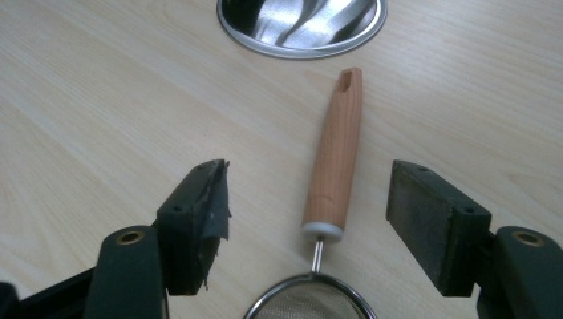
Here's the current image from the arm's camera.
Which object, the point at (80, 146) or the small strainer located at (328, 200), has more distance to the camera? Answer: the point at (80, 146)
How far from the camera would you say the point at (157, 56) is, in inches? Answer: 8.9 in
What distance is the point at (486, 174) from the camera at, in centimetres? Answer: 16.9 cm
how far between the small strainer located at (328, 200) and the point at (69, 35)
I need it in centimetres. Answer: 25.7 cm
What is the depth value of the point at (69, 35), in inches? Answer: 9.5 in
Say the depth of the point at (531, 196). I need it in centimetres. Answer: 16.2 cm
